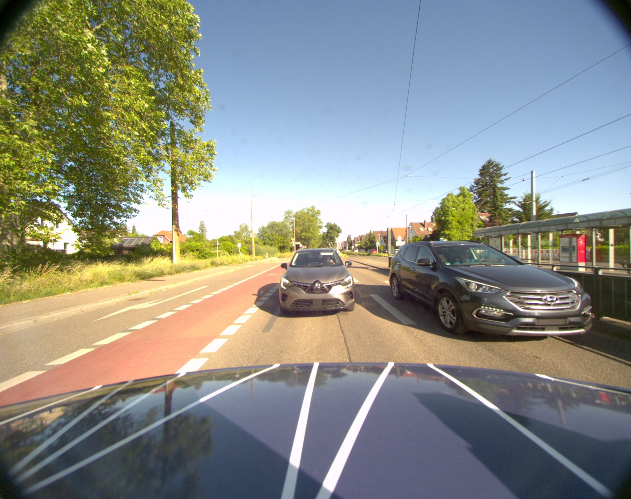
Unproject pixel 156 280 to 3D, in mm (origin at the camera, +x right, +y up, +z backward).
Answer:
(-8824, -1568, -12222)

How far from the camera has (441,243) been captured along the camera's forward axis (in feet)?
131

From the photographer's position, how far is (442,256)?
4.95 metres

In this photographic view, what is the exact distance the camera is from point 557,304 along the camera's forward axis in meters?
3.06

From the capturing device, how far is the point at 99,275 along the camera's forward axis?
400 inches

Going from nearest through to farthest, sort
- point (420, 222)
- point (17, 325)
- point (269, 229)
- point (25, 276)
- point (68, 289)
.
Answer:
point (17, 325)
point (68, 289)
point (25, 276)
point (269, 229)
point (420, 222)

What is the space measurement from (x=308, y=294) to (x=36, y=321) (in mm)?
6888

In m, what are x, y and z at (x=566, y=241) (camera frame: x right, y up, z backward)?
(13.89, 0.57, -12.34)

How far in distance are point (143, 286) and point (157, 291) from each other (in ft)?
5.20

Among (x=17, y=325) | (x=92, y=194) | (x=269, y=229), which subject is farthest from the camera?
(x=269, y=229)

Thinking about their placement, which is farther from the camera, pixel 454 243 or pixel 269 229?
pixel 269 229

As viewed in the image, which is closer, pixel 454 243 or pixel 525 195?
pixel 454 243

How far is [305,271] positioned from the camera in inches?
223

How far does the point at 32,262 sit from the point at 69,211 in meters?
6.71

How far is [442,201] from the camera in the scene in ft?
134

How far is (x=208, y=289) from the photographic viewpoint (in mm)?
9902

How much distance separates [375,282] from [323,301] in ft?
21.6

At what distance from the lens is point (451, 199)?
133ft

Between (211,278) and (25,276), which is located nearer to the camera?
(25,276)

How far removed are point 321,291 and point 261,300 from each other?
142 inches

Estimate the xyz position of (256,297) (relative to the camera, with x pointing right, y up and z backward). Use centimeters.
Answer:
(-219, -165, -809)

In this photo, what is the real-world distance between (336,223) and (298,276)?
60026 millimetres

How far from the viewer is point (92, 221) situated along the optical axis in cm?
1298
